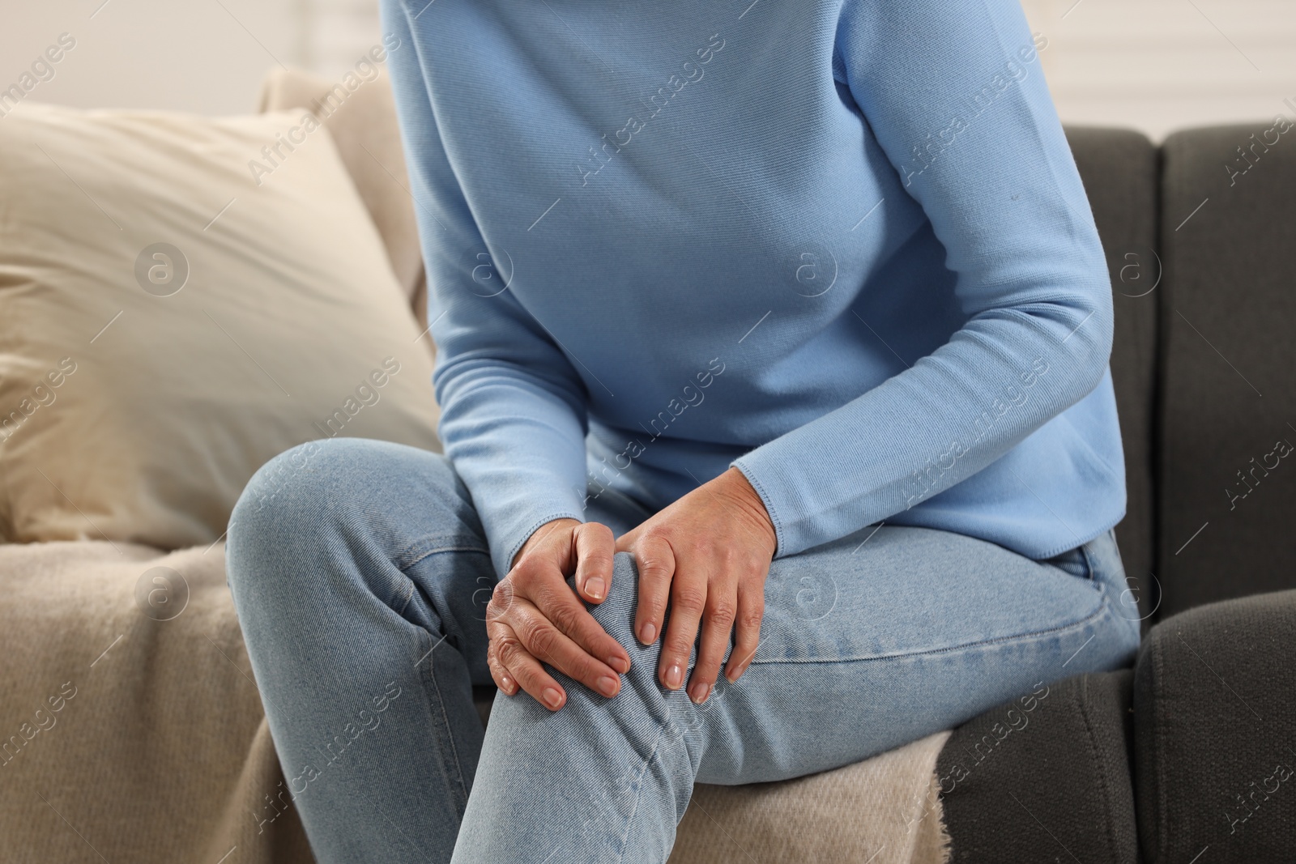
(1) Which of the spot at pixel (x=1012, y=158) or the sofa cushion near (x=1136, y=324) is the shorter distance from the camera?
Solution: the spot at pixel (x=1012, y=158)
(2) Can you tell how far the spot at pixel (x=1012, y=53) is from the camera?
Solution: 835 mm
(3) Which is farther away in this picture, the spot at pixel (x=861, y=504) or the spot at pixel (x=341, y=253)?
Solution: the spot at pixel (x=341, y=253)
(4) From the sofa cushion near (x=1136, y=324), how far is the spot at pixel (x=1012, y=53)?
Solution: 475 mm
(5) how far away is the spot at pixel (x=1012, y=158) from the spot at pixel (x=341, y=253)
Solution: 667 mm
